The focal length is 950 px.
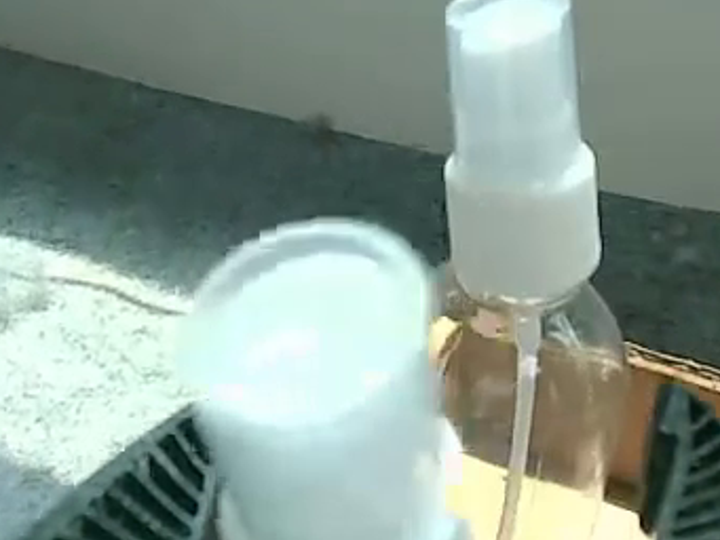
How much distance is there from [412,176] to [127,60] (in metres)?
0.157

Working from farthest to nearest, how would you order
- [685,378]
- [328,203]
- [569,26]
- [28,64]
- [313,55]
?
1. [28,64]
2. [313,55]
3. [328,203]
4. [685,378]
5. [569,26]

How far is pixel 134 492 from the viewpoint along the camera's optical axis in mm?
103

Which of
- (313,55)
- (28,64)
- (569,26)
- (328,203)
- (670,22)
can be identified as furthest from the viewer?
(28,64)

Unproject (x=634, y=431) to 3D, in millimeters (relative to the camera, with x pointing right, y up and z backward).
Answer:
(68, -40, -238)

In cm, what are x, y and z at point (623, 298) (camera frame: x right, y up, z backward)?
(8.6, -0.9, -31.1)

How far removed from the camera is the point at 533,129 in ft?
0.418

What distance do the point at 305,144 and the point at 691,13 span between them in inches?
6.22

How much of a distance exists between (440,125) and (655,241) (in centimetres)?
9.8

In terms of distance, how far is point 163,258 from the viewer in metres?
0.325

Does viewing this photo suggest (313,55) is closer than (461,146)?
No

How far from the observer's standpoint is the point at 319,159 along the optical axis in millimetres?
384

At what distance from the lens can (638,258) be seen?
330 mm

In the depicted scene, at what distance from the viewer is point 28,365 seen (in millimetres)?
280

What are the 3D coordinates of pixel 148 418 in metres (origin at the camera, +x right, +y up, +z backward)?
(-0.058, -0.041, -0.264)

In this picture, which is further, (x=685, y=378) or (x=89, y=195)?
(x=89, y=195)

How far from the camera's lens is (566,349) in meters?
0.149

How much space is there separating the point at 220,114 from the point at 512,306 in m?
0.290

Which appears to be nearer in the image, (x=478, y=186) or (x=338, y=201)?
(x=478, y=186)

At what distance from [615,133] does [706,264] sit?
0.060 metres

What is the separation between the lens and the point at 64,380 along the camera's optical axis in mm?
275

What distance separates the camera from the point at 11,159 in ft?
1.236

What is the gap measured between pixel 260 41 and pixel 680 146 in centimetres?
17.7
